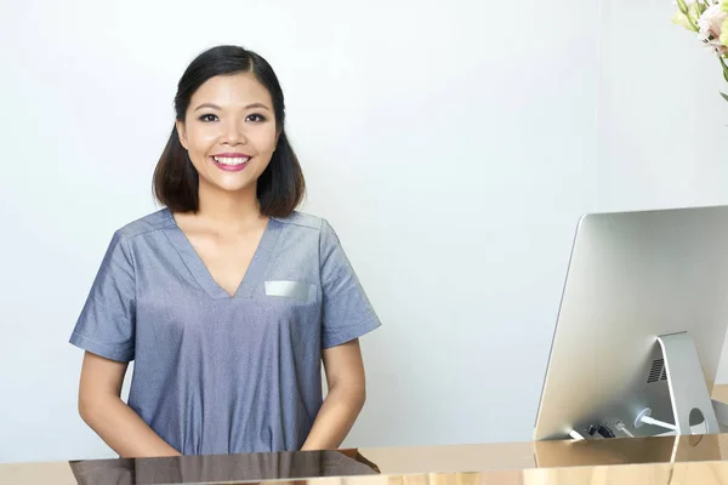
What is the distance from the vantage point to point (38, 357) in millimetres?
2877

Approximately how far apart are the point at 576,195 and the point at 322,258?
51.4 inches

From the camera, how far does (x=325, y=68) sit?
2971mm

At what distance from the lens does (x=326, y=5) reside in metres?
2.96

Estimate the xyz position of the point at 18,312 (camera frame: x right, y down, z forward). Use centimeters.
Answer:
(-101, 20, 285)

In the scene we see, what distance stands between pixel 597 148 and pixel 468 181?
448 mm

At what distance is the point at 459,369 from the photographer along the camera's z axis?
3.15 meters

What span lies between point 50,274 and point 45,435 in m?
0.48

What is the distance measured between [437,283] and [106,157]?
43.0 inches

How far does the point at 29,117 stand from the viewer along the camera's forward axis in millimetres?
2816

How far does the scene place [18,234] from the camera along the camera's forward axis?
2.83 metres

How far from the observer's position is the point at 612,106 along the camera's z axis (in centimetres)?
309

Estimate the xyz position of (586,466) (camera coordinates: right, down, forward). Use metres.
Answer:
(0.24, 0.25, 1.07)

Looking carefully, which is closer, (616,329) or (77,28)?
(616,329)

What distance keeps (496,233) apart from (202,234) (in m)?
1.29

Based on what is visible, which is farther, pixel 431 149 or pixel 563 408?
pixel 431 149

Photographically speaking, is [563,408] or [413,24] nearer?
[563,408]

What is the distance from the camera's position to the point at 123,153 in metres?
2.87

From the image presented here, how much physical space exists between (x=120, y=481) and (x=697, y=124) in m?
2.11

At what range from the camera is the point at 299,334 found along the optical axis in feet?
6.84

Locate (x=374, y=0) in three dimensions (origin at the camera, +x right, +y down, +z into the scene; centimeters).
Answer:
(3, -74, 299)
